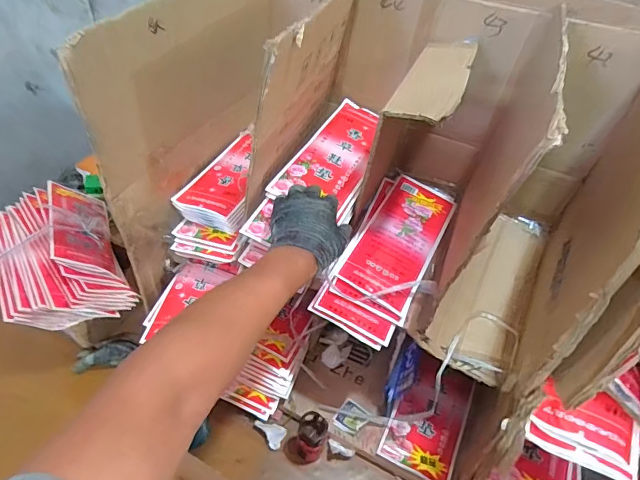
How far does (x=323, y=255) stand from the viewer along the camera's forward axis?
0.543m

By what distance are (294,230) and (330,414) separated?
41.2 centimetres

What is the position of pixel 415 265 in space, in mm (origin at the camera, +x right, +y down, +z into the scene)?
(152, 41, 714)

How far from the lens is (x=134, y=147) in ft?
2.003

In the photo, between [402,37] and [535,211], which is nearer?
[402,37]

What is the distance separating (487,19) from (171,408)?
682 millimetres

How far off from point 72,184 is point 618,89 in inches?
45.50

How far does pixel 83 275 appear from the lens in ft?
2.221

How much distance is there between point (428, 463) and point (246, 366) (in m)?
0.348

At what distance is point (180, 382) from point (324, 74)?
596 mm

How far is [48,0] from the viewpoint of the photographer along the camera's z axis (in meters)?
1.216

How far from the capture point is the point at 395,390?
29.83 inches

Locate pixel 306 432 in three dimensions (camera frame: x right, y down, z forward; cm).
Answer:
(-2.5, 31.7, 71.5)

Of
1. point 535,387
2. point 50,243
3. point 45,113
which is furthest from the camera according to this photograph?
point 45,113

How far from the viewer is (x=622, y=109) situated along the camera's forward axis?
0.684 meters

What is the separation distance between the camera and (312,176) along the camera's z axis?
2.278ft

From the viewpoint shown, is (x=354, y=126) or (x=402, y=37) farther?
(x=354, y=126)

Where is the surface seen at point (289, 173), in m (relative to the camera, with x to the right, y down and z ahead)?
(-0.050, -0.105, 0.687)

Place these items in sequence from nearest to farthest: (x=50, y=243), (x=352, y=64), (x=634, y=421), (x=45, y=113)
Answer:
(x=634, y=421) → (x=50, y=243) → (x=352, y=64) → (x=45, y=113)

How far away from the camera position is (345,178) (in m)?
0.711

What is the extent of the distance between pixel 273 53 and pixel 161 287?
0.507m

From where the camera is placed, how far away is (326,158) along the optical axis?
726 mm

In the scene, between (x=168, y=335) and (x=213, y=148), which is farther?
(x=213, y=148)
